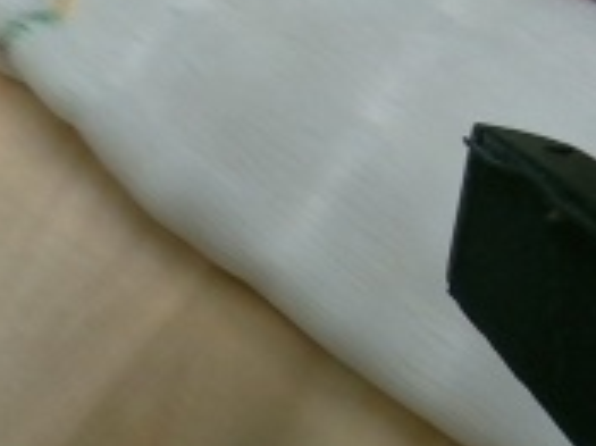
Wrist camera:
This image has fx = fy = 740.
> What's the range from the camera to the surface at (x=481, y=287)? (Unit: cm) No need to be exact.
10 cm
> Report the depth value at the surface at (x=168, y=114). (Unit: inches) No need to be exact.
6 in
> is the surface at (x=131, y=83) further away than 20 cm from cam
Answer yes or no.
no
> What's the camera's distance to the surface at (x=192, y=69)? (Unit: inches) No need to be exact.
6 in
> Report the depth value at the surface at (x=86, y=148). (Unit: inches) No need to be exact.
6 in
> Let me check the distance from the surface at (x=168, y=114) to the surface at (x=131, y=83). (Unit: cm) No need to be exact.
1 cm
